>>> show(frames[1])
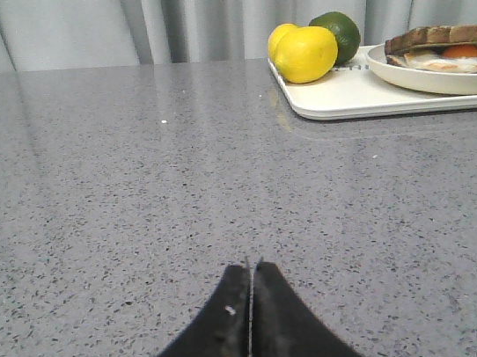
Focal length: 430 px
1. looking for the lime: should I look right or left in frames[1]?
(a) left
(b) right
(b)
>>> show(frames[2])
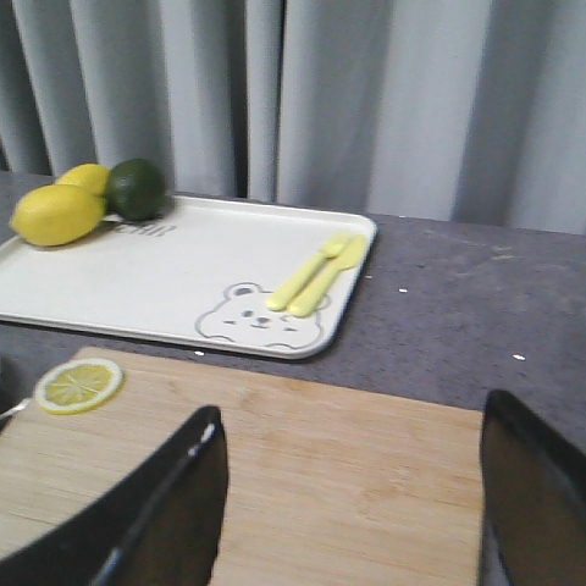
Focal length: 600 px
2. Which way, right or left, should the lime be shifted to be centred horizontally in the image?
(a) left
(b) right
(b)
